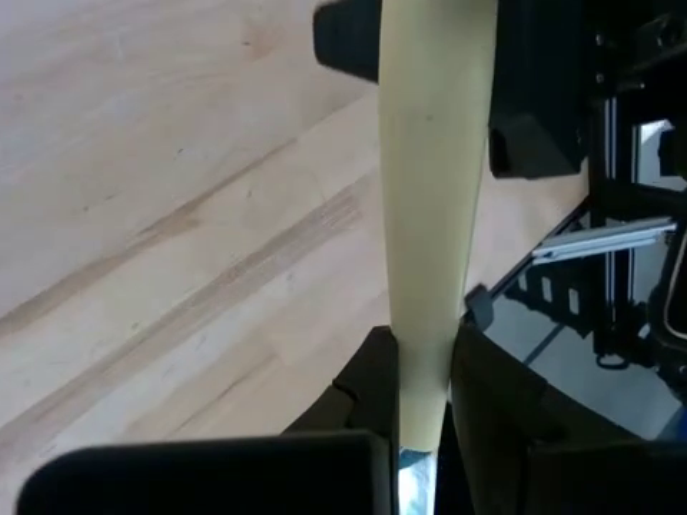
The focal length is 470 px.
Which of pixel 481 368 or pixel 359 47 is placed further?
pixel 359 47

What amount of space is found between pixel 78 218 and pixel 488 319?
0.352 meters

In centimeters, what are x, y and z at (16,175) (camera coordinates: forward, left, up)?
(20.7, 13.8, 3.5)

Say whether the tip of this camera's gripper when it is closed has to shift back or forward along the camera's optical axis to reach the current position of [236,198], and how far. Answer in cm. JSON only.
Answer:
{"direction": "forward", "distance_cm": 15.8}

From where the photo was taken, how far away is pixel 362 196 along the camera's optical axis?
1.034 ft

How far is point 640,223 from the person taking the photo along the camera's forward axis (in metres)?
0.445

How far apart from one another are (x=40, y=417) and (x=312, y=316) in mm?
158

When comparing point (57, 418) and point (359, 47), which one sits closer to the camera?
point (359, 47)

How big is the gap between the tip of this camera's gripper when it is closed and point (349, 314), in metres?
0.237

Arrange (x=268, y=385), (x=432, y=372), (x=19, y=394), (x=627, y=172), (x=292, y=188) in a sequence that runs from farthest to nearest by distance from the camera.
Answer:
(x=627, y=172) > (x=268, y=385) > (x=292, y=188) > (x=19, y=394) > (x=432, y=372)

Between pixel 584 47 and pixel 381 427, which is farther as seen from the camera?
pixel 584 47

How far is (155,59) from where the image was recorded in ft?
0.727

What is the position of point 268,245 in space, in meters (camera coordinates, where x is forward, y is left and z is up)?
(0.287, 0.045, 0.007)

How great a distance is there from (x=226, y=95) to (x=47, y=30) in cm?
7.7

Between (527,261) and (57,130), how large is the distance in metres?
0.406

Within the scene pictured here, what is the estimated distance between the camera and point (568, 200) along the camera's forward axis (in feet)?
1.546

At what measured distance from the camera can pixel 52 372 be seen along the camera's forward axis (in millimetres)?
240

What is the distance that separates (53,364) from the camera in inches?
9.40

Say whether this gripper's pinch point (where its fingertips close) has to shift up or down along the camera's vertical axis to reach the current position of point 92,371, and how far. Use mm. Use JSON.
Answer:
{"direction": "down", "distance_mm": 39}

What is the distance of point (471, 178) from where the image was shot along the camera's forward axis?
71 millimetres

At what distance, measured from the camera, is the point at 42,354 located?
23.5 cm

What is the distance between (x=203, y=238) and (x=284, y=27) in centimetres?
12.1

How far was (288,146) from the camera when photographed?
27.4 cm

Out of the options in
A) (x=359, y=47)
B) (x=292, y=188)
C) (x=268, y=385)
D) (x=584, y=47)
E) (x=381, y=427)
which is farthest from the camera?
(x=268, y=385)

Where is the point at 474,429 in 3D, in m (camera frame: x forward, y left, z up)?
(0.077, -0.023, -0.030)

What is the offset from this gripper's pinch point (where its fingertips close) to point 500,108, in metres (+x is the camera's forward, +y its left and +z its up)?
(0.000, -0.018, 0.056)

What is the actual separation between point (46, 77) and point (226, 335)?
0.159 metres
